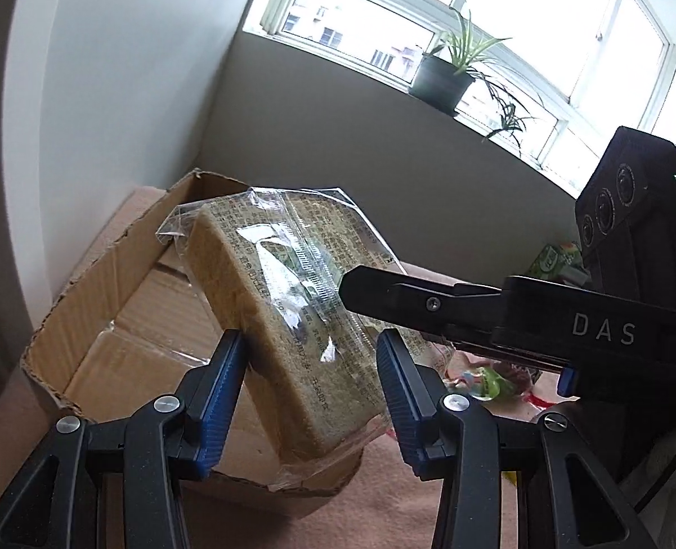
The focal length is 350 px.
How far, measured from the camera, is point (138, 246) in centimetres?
21.7

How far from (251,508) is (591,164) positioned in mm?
2390

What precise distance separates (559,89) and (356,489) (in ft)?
6.663

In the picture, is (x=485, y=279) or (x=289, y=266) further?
(x=485, y=279)

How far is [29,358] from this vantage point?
10.5cm

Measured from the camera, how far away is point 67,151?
16.6cm

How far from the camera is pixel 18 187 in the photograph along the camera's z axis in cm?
11.4

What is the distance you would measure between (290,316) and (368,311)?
26mm

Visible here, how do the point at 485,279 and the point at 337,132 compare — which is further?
the point at 485,279

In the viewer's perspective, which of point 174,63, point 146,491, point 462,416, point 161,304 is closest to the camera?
point 146,491

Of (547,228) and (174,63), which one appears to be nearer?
(174,63)

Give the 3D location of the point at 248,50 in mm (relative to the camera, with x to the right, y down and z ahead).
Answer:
(-180, -462, 593)

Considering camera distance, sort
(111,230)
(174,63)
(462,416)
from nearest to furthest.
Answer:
1. (462,416)
2. (111,230)
3. (174,63)

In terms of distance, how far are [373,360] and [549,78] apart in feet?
6.447

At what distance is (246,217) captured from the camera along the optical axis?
12.0cm

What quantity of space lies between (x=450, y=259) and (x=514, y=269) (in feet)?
0.894

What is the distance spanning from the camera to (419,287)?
105 mm

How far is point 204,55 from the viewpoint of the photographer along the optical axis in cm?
42.9

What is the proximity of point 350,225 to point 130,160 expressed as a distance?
0.286 metres

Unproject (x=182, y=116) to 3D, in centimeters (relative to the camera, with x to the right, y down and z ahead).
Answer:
(-23.5, -24.0, 45.0)

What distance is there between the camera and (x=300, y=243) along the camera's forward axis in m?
0.127

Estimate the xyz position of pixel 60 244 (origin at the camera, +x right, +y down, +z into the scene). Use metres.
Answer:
(-0.203, -0.018, 0.194)

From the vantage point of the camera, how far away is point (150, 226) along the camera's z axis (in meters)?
0.228
